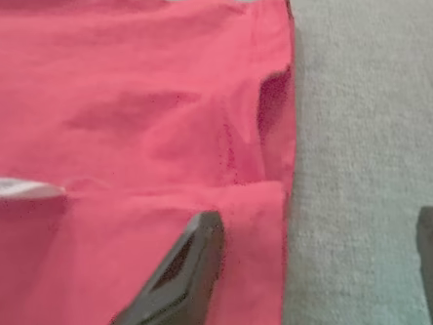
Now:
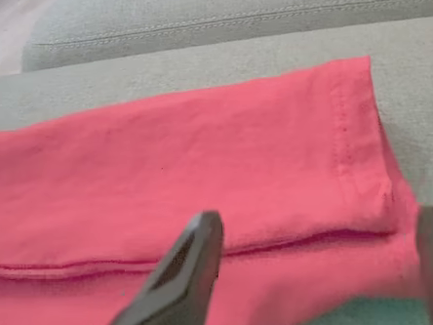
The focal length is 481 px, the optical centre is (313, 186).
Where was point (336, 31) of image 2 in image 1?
out of view
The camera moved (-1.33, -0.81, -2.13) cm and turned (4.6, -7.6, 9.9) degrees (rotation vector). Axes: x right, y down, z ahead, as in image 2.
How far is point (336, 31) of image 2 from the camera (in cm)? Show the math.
Same point in image 1: out of view, so can't triangulate
Depth ≈ 32.7 cm
